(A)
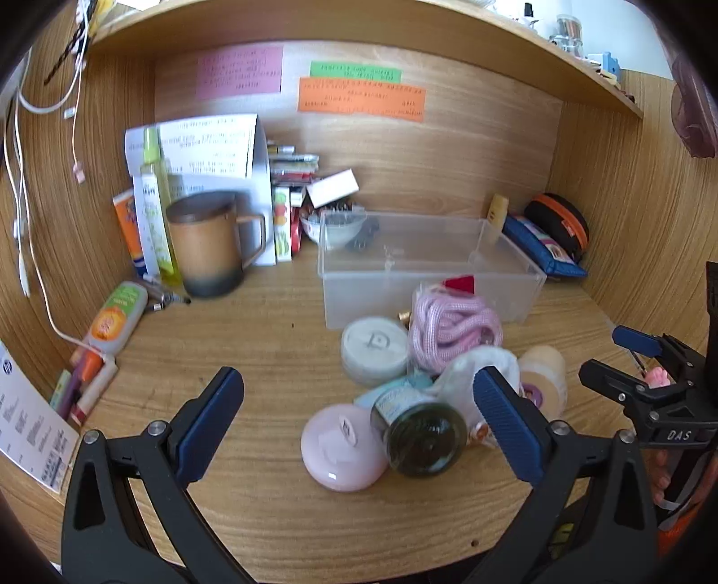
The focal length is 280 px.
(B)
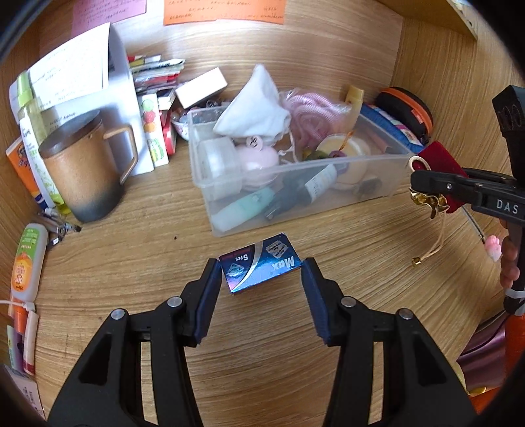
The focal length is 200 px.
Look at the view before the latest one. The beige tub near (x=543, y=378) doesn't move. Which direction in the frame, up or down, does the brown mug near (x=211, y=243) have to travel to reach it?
down
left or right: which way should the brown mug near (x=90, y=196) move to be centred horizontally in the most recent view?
right
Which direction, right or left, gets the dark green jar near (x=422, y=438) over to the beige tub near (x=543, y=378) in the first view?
right
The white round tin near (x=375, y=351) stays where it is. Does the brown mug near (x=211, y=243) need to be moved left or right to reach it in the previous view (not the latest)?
right
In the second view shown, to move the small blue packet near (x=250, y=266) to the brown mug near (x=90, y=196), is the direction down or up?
up
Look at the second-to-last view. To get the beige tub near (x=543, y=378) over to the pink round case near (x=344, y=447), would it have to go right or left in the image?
left
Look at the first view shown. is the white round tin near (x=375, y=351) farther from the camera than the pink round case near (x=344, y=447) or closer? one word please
farther
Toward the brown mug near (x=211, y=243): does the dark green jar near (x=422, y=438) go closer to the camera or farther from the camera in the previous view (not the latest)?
farther
